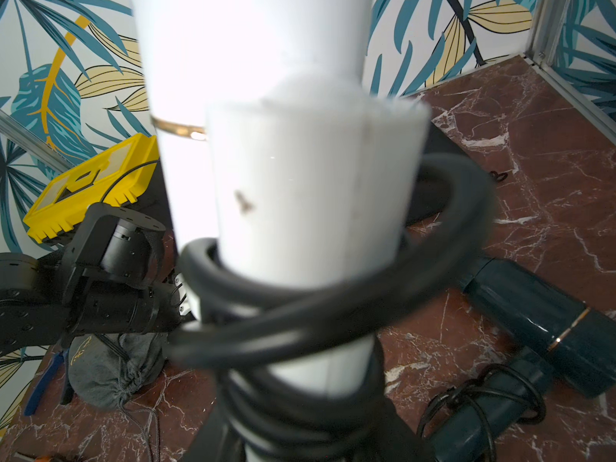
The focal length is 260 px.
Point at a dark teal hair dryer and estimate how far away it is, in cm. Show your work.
Pixel: (556, 324)
Edge pixels: (532, 349), (568, 295)
Size in the image = √((568 - 532)² + (349 - 295)²) = 65 px
True size ≈ 5.7 cm
Depth = focal length × true size / size in the image = 260 × 5.7 / 65 = 22.8 cm
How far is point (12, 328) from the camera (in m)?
0.211
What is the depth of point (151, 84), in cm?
6.7
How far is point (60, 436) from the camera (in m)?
0.467
